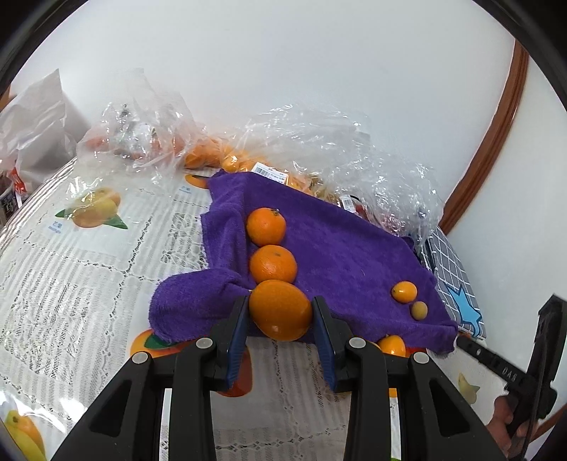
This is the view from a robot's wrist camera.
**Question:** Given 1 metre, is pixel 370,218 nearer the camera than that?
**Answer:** Yep

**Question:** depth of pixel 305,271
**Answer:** 23.5 centimetres

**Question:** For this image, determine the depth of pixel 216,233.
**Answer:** 18.3 centimetres

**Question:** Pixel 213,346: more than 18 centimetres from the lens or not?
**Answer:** Nope

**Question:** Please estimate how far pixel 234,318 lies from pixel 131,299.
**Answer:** 9.3 centimetres

